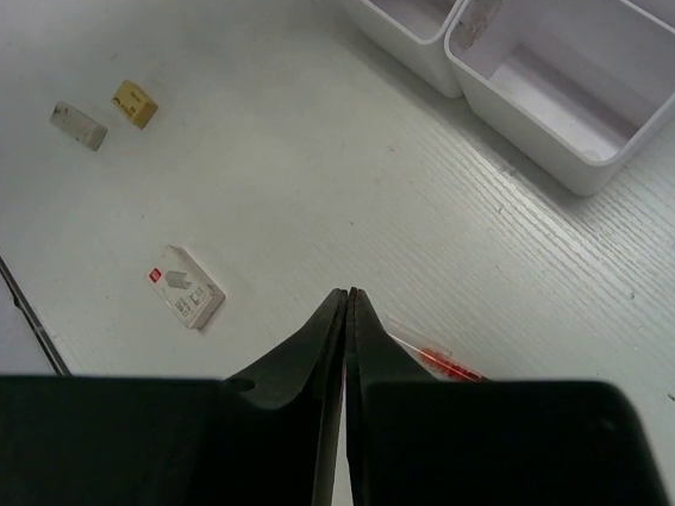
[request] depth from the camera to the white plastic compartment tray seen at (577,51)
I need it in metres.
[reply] Around 0.225 metres
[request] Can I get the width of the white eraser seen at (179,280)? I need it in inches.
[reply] Around 1.3 inches
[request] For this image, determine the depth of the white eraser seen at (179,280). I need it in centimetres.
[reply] Around 32.2 centimetres
